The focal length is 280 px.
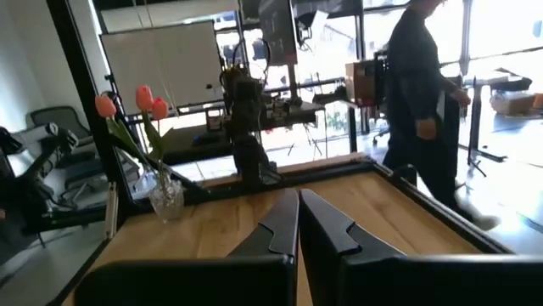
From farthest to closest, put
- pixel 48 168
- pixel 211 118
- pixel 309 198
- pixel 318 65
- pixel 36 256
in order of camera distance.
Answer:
pixel 318 65, pixel 36 256, pixel 48 168, pixel 211 118, pixel 309 198

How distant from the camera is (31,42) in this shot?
305.8cm

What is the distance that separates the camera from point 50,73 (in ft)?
10.408

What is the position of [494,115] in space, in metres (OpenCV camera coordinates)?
(3.295, -0.575, 4.141)

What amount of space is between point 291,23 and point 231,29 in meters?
2.747

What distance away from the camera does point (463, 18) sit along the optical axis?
3.921m

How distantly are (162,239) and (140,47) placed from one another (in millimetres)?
2987

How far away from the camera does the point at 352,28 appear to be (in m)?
3.764

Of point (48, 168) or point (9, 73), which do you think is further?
point (9, 73)

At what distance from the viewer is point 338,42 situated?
12.497 ft

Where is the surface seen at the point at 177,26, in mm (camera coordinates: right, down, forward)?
(-1096, -1394, 3028)

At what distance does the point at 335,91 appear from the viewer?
107.80 inches

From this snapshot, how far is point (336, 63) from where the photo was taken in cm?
388.3

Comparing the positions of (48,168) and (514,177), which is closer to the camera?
(48,168)

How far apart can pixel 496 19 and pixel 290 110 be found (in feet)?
16.300

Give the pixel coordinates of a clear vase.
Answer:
[166, 197]

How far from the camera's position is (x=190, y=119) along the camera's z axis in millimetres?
3295

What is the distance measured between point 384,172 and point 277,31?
2.698 feet
